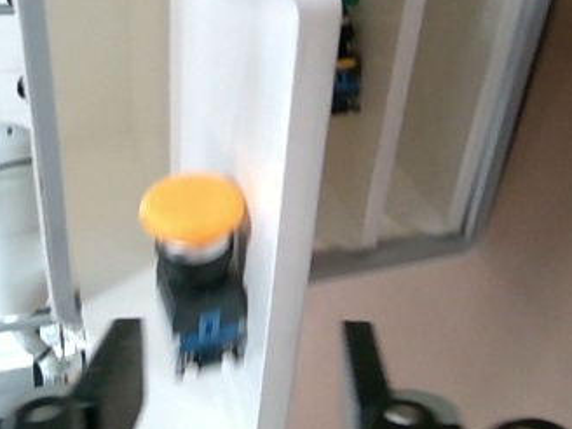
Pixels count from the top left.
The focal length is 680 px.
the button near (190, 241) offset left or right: left by 0.023 m
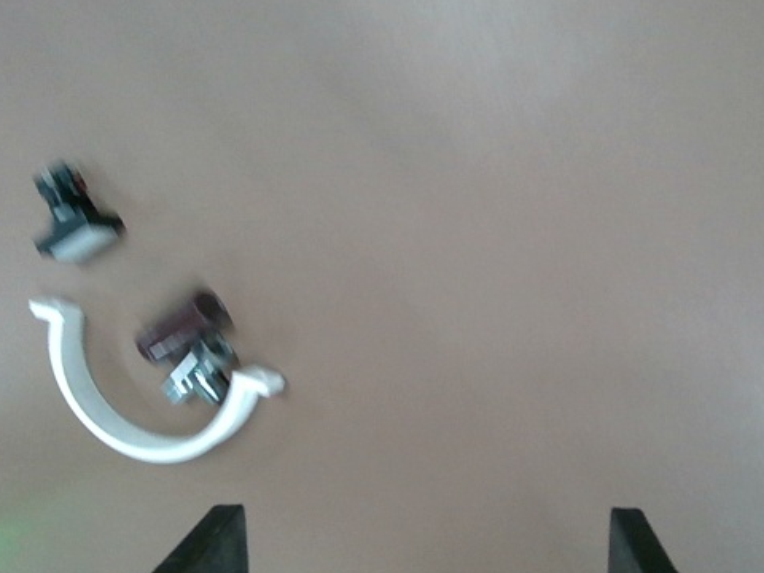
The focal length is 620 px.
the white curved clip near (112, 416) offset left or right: left by 0.267 m
